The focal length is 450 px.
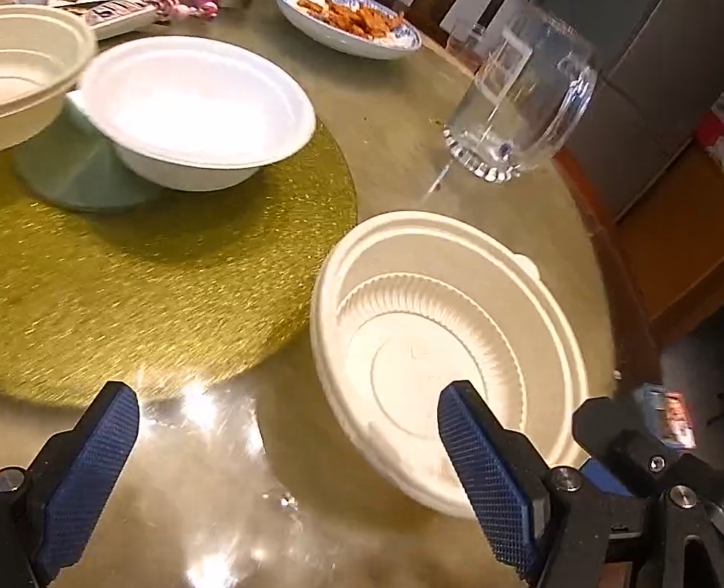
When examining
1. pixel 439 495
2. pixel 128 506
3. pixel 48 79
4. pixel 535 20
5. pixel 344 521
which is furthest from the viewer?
pixel 535 20

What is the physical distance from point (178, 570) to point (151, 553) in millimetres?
14

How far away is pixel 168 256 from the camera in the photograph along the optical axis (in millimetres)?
214

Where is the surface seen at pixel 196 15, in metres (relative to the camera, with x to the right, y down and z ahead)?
(-0.146, -0.261, 0.344)

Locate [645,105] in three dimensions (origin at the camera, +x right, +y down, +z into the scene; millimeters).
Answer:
(951, -572, 1164)

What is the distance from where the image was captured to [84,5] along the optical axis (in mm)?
307

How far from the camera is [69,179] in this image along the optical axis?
0.205m

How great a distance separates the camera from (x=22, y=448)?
0.493 ft

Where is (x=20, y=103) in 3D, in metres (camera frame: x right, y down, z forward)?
(-0.160, -0.091, 0.156)

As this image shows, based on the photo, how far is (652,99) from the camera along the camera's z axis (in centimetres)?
113.9

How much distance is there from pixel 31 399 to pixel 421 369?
186mm

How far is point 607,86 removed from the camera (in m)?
1.117

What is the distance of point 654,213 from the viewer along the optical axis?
1.512 m

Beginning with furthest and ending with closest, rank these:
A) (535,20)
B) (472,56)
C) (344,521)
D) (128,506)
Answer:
(472,56) → (535,20) → (344,521) → (128,506)

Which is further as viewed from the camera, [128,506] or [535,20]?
[535,20]

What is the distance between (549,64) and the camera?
11.40 inches

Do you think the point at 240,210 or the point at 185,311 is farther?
the point at 240,210

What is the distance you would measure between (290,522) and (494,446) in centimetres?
13.7

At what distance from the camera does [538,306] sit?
0.234 meters

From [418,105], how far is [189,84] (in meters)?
0.283

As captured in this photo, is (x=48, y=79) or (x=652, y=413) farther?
(x=652, y=413)

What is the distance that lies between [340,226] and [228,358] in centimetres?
11.7

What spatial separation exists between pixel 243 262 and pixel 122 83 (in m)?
0.129
